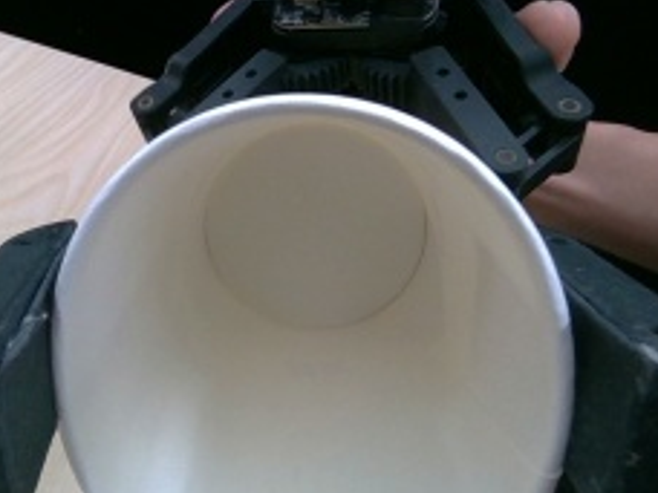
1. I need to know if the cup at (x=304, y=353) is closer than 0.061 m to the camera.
Nope.
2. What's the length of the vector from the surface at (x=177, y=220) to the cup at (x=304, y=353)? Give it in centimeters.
4.1 cm.
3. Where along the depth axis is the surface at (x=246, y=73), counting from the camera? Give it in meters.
0.187 m.
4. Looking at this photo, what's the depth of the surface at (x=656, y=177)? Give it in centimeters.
34.1 cm.
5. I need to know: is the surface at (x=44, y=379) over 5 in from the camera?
Nope.
